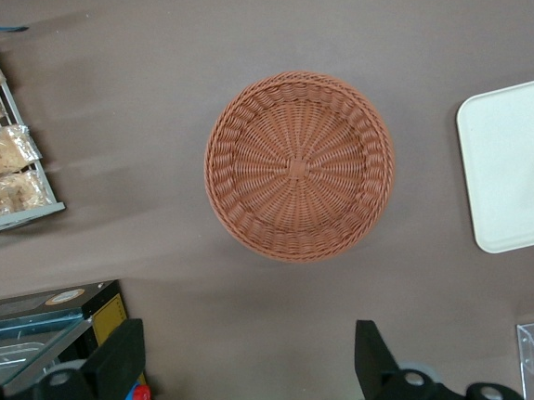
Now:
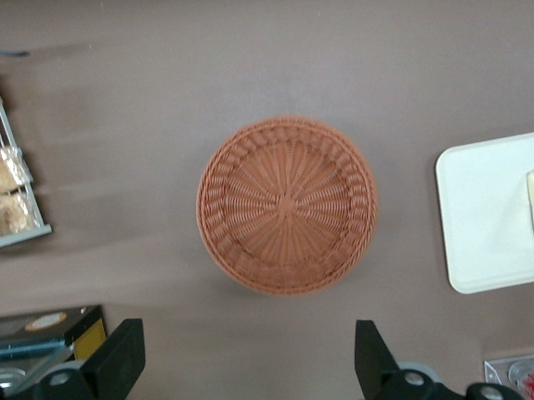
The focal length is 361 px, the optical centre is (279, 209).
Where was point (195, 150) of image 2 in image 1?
[201, 117]
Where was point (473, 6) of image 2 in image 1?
out of view
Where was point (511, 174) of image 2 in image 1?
out of view
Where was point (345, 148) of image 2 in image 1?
[356, 103]
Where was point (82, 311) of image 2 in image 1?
[99, 286]
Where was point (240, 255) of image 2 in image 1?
[252, 223]
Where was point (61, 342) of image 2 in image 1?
[79, 316]
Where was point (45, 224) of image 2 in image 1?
[57, 201]
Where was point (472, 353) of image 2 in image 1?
[503, 316]
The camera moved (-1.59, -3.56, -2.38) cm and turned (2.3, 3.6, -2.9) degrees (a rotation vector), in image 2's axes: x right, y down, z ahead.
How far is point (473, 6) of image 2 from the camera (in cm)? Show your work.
In image 1: out of view, so can't triangulate
Depth ≈ 59.5 cm
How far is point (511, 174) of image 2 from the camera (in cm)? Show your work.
In image 1: out of view, so can't triangulate
Depth ≈ 63.1 cm
